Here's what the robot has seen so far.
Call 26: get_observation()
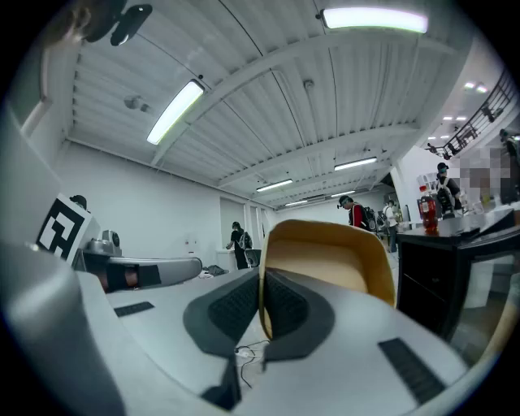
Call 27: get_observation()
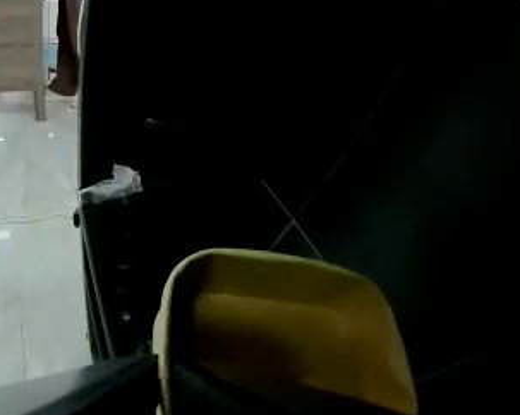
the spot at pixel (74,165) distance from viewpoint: 3.3 feet
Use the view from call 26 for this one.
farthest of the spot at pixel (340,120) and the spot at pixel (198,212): the spot at pixel (198,212)
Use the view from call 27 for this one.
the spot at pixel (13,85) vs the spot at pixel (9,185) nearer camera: the spot at pixel (9,185)
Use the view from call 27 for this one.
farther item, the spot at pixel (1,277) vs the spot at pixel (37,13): the spot at pixel (37,13)
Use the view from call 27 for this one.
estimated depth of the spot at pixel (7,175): 2.5 feet
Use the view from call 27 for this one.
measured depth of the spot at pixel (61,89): 4.2 feet
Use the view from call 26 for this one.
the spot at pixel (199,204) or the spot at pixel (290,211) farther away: the spot at pixel (290,211)
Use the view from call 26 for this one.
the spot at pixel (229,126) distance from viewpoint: 5.9 feet
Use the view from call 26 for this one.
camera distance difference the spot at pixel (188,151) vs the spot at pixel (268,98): 2.7 feet
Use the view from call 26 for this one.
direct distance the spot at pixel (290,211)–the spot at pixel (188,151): 15.8 feet
